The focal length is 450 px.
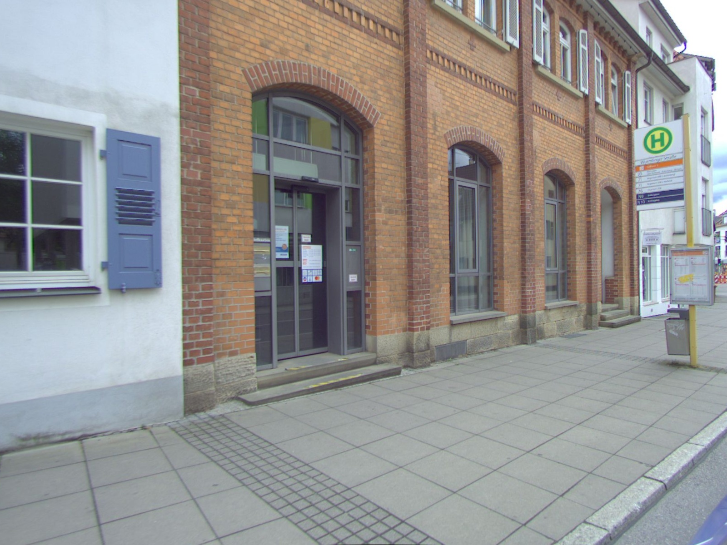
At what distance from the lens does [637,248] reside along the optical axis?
13.7 meters

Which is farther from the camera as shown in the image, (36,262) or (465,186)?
(465,186)

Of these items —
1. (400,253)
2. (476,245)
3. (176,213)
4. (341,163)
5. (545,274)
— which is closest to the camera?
(176,213)

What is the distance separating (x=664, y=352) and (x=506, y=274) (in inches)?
120

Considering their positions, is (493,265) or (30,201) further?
(493,265)

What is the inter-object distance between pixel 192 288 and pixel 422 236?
3.55 metres

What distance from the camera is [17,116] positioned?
3726 mm

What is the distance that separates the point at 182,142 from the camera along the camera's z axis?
4474 millimetres

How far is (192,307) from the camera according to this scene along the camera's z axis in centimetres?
457

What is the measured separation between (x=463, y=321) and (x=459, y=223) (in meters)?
1.98

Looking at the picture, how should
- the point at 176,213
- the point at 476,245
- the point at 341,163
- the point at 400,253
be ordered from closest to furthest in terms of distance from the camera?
1. the point at 176,213
2. the point at 341,163
3. the point at 400,253
4. the point at 476,245

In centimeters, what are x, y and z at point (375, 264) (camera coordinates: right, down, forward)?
(18, -12, 648)

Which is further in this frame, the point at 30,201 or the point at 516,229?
the point at 516,229

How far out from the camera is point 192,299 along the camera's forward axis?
4.56 meters

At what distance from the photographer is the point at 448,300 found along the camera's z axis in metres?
7.51

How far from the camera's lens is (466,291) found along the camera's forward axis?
29.1 feet

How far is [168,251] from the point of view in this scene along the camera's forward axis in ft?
14.2

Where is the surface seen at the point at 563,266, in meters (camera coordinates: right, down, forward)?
(5.12, -0.13, 11.33)

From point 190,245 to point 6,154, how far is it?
284 centimetres

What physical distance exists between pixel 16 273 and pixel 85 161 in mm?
1046

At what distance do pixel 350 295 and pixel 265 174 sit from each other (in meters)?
2.05

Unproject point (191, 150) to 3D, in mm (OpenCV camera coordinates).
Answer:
(-1695, -1166, 4531)

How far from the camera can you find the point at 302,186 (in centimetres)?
611
